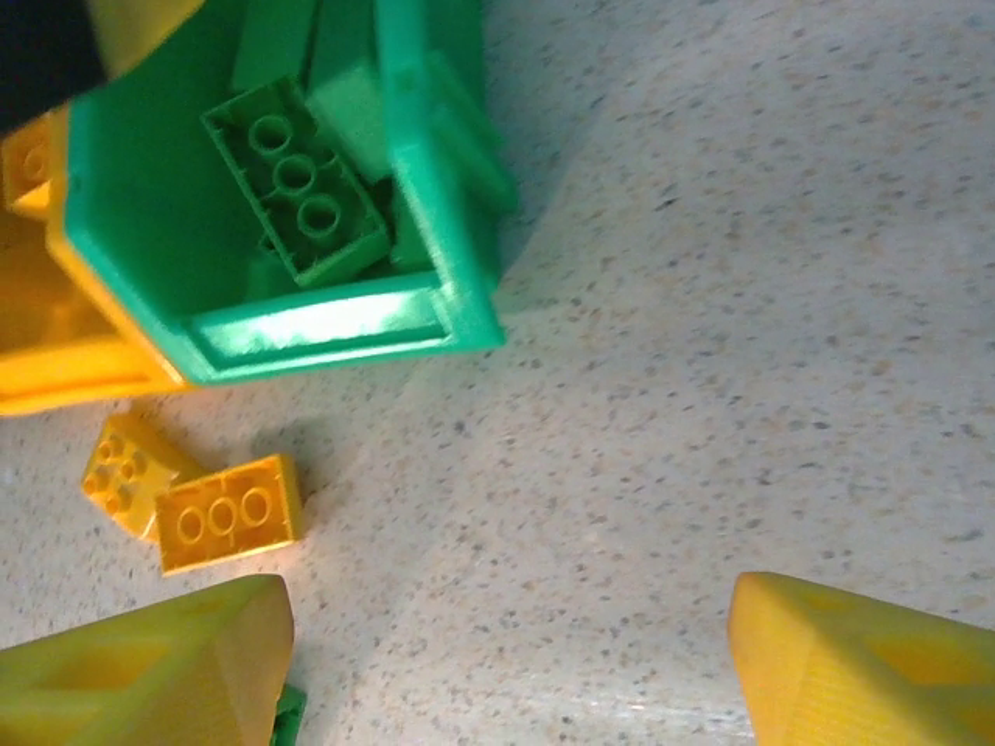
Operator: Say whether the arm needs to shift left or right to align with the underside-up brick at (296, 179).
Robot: I'm going with left.
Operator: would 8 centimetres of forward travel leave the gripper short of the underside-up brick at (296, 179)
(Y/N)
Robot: Y.
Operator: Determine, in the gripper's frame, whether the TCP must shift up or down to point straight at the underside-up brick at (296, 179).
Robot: Move the gripper up.
